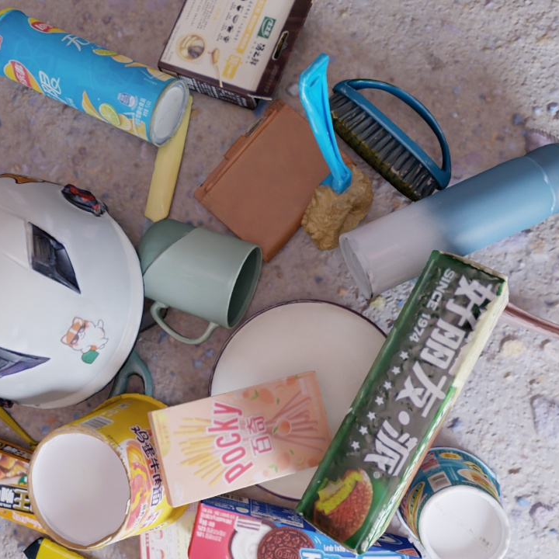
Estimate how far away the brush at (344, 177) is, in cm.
59.7
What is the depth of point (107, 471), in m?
0.61
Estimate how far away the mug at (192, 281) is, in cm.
69.2
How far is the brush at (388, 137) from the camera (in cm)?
67.4
